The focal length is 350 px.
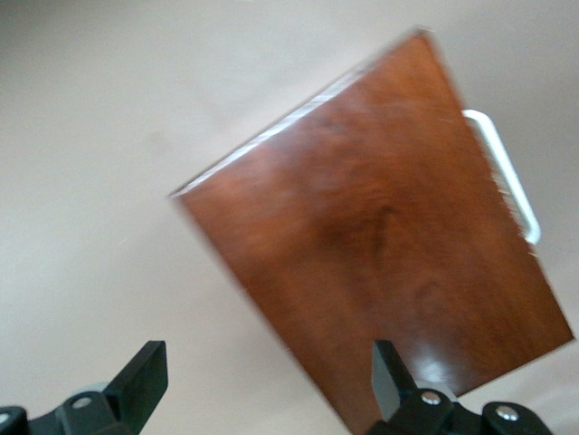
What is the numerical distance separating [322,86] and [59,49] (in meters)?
0.360

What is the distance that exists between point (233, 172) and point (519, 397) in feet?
2.199

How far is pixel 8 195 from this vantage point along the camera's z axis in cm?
52.6

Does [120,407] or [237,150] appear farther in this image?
[237,150]

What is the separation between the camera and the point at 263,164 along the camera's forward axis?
0.993 feet

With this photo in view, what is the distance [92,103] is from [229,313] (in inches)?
14.73

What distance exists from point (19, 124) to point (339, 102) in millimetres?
479

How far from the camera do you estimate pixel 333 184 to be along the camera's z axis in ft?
1.012

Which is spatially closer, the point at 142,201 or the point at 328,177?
the point at 328,177

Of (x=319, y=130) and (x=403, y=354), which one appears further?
(x=403, y=354)

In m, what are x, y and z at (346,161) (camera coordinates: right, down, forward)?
(0.046, -0.052, 0.303)

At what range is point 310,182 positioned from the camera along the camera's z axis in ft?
1.010

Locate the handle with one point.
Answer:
(507,178)

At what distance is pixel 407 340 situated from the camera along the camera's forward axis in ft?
1.157

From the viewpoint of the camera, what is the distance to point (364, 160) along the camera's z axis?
0.304 meters

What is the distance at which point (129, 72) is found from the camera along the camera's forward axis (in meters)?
0.477

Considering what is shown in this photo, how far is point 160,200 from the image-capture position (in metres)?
0.528

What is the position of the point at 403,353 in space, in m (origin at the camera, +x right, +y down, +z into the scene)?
(0.113, 0.135, 0.357)
